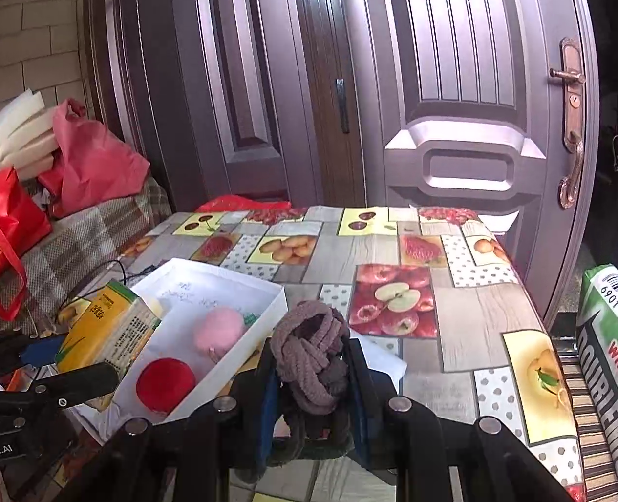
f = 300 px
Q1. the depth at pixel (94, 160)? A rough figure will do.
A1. 0.63 m

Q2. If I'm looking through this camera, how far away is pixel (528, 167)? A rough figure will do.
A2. 0.72 m

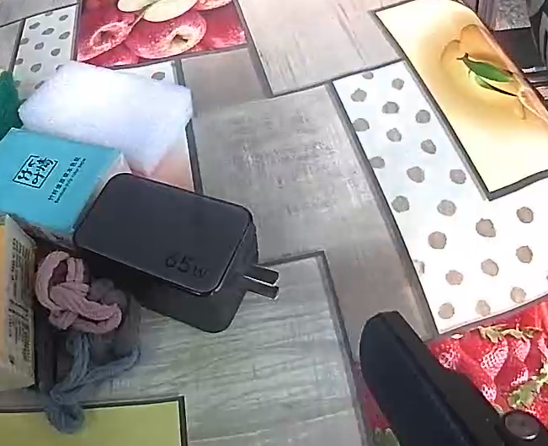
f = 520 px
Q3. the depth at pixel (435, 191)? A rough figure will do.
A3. 0.24 m

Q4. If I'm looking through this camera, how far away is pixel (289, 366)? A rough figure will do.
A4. 0.20 m

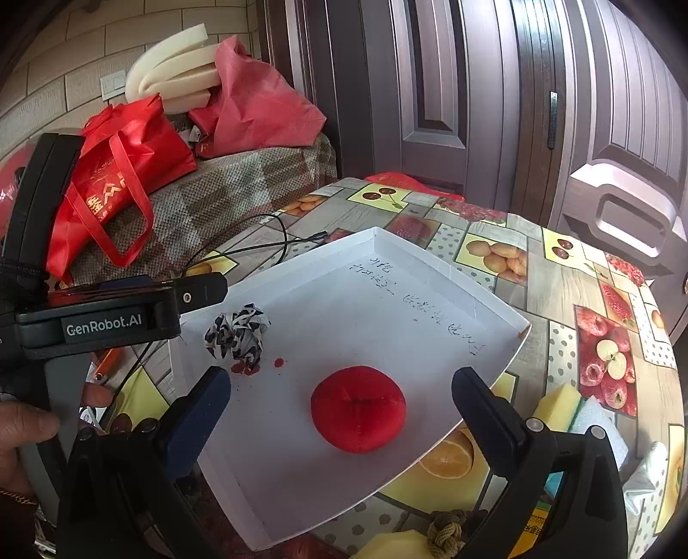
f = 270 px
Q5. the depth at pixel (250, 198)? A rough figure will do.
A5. 0.58 m

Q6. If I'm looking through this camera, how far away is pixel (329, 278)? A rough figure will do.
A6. 0.35 m

